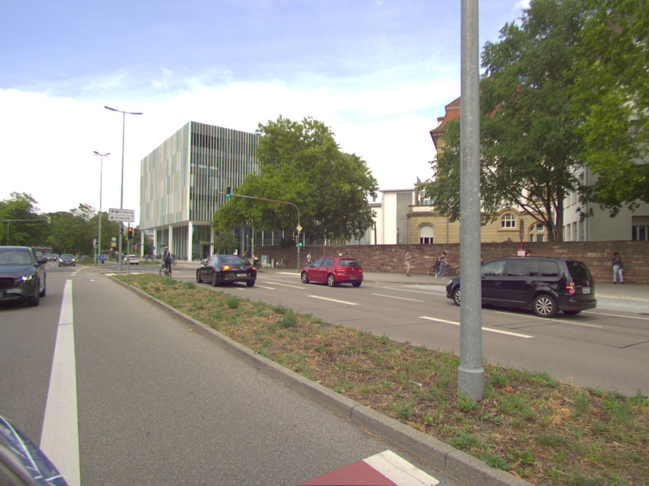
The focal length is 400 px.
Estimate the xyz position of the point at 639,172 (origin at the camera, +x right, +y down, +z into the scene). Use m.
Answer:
(15.08, -3.28, 18.69)

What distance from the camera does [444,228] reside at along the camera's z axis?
44704mm

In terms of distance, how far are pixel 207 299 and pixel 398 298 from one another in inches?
278

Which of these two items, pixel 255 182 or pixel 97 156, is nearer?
pixel 255 182

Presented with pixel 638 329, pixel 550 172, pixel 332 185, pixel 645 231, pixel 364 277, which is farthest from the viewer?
pixel 332 185

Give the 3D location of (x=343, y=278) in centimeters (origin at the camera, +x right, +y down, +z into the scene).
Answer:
(90, 163, 1905)

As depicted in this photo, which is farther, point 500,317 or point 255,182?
point 255,182

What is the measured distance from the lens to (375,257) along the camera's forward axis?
108 feet

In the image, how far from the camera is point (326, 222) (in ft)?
160

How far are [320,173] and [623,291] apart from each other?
1265 inches

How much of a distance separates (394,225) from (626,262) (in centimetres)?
5212

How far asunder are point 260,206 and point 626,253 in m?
28.1

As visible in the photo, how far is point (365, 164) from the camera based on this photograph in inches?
1794

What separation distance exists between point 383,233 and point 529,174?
174ft

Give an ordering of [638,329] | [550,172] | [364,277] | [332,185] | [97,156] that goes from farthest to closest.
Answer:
[97,156]
[332,185]
[550,172]
[364,277]
[638,329]

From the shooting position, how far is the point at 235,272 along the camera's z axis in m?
17.4

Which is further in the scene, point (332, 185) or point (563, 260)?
point (332, 185)

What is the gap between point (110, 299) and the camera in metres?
12.9

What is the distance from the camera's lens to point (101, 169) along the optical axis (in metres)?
54.6

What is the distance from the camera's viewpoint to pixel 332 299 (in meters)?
14.2

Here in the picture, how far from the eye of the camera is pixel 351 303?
1302 cm

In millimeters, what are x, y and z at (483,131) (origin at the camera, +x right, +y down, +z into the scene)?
(1521, -1035, 3808)

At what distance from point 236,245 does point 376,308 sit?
2451 inches
